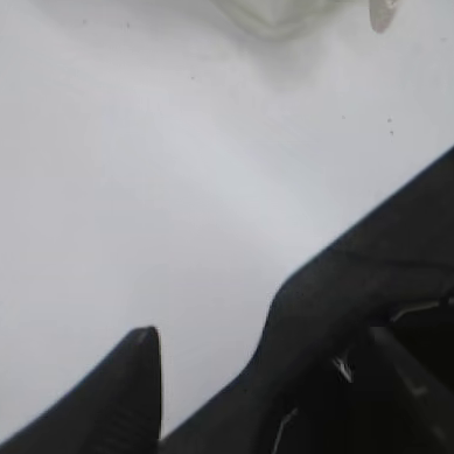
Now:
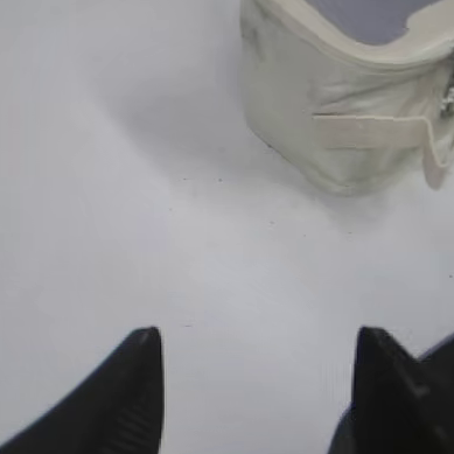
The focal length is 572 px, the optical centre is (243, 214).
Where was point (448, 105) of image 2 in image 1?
out of view
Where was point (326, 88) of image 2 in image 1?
out of view
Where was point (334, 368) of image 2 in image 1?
[268, 241]
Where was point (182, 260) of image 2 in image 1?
[89, 128]
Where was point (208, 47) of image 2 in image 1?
out of view
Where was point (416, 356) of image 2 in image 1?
[353, 222]
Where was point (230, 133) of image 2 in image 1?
out of view
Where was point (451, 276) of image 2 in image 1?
[392, 130]
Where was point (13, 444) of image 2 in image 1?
on the gripper
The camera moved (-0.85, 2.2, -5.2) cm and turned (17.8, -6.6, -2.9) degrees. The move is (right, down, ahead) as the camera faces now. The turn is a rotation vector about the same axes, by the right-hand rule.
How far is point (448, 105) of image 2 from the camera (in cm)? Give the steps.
Match in image 1: out of view, so can't triangulate
Depth ~ 39.4 cm
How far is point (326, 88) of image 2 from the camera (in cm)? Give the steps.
Match in image 1: out of view, so can't triangulate
Depth ~ 36.6 cm
